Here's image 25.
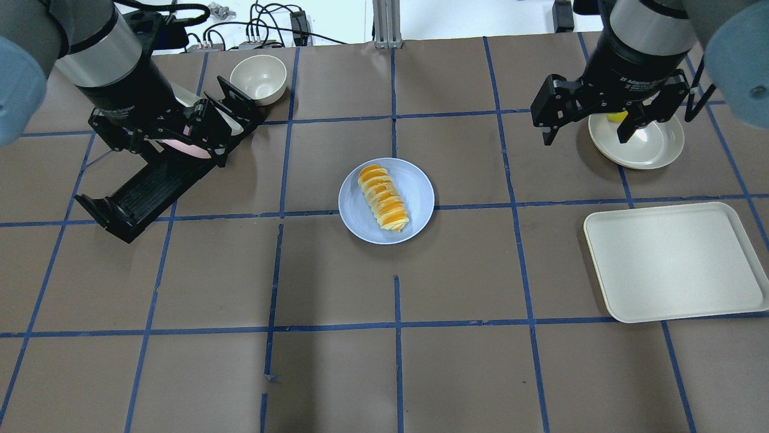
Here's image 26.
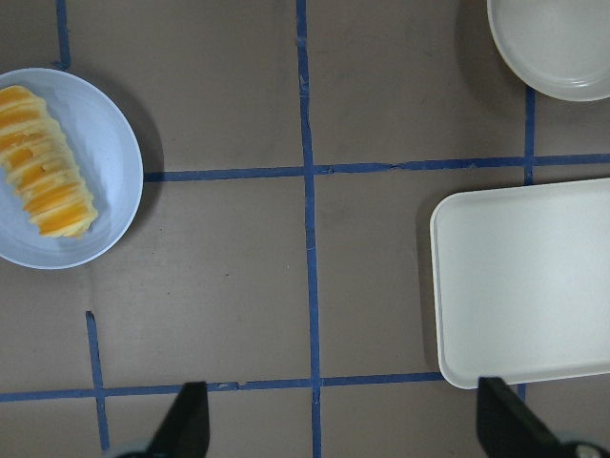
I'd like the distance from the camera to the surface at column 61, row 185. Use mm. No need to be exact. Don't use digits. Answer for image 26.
Four hundred thirty millimetres
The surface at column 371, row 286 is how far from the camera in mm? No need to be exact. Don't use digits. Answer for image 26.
Four hundred ninety-three millimetres
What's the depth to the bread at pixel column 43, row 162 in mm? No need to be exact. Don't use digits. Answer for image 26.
Four hundred twenty-six millimetres
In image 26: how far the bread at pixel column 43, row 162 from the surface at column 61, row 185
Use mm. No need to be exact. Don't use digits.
Twenty-seven millimetres
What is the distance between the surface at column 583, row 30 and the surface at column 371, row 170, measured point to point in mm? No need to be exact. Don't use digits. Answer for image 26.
Two hundred sixty millimetres
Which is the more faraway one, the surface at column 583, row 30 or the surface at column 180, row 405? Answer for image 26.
The surface at column 583, row 30
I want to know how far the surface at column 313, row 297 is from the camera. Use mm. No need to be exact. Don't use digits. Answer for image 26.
Four hundred ninety-three millimetres
